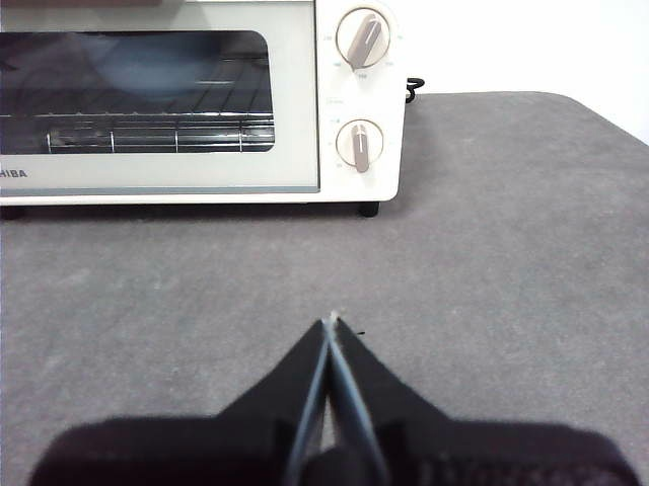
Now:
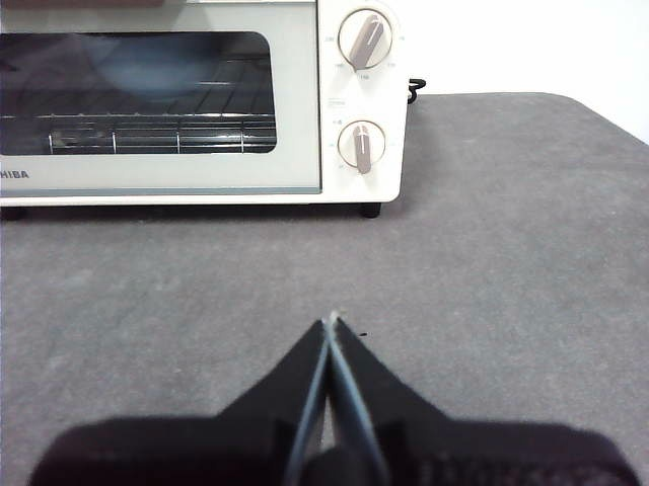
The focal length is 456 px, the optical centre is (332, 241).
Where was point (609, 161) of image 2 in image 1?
[608, 160]
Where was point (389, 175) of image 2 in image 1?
[388, 174]
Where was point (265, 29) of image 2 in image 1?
[263, 28]
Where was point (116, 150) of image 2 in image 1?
[114, 149]
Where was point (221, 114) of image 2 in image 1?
[219, 113]
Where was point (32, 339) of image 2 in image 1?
[31, 338]
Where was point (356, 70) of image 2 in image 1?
[354, 69]
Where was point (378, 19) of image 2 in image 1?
[376, 18]
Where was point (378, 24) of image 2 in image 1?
[376, 23]
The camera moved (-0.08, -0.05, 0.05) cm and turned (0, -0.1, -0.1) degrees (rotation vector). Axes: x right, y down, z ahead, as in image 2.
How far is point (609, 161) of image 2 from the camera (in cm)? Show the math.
Match in image 1: (608, 160)
Lens distortion: small
Corrected for the turn = (608, 160) rotated by (0, 0.1, 0.1) degrees = (609, 160)
Shift in y = 160 - 161 = -1 px, too small to triangulate
Estimated depth ≈ 51.9 cm
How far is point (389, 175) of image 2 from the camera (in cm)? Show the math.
Match in image 1: (388, 174)
Lens distortion: small
Corrected for the turn = (388, 174) rotated by (0, 0.1, 0.1) degrees = (389, 174)
Shift in y = 174 - 175 = -1 px, too small to triangulate
Estimated depth ≈ 37.1 cm
